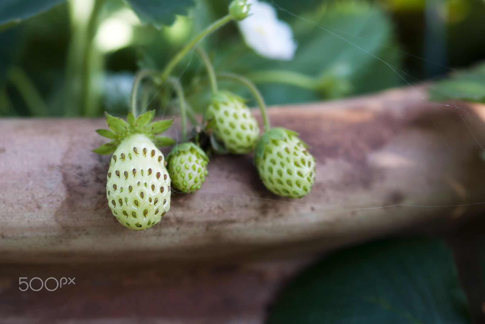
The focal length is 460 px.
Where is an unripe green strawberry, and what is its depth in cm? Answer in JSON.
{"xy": [137, 170], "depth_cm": 9.6}
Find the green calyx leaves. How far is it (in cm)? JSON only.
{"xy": [133, 129], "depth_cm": 10.5}
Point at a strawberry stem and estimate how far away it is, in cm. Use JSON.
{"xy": [193, 45], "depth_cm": 11.9}
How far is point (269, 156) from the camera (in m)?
0.11
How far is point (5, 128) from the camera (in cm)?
12.2
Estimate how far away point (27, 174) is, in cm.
11.2
